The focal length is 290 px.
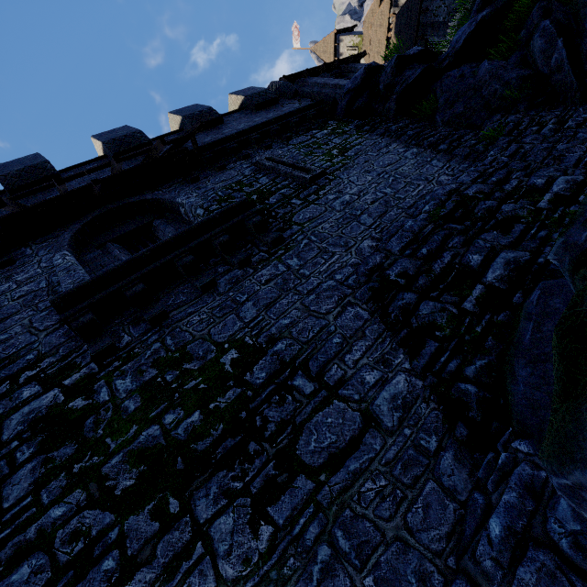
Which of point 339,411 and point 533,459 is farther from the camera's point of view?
point 339,411

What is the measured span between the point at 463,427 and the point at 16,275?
8765 millimetres

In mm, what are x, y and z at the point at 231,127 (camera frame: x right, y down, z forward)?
(-2332, -6236, 11055)

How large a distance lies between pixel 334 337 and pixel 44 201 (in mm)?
7263

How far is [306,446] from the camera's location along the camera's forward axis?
11.3 ft

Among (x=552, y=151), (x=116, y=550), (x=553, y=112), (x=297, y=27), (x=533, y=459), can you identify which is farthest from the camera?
(x=297, y=27)

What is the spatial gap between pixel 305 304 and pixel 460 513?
324 cm

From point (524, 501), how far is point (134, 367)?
4.81m

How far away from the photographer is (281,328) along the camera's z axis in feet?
15.4

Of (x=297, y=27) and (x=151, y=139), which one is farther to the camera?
(x=297, y=27)

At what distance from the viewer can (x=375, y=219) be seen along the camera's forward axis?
6602 millimetres

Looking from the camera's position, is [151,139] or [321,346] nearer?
[321,346]

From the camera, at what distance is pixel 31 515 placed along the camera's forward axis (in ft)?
10.6

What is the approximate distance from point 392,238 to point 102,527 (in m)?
6.03

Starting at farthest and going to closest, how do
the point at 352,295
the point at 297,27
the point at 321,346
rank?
the point at 297,27, the point at 352,295, the point at 321,346

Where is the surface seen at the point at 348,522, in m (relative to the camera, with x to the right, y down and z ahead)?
(0.54, 2.28, 2.92)

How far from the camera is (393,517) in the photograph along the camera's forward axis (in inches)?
115

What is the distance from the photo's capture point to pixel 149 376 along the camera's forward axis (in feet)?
14.1

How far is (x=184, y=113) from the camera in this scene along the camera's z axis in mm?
11156

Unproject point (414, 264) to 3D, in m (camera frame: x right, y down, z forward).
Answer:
(2.08, -0.50, 5.05)

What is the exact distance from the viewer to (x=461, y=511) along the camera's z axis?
2.90 m

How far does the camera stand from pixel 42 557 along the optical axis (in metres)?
2.96

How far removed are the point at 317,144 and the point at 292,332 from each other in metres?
8.02
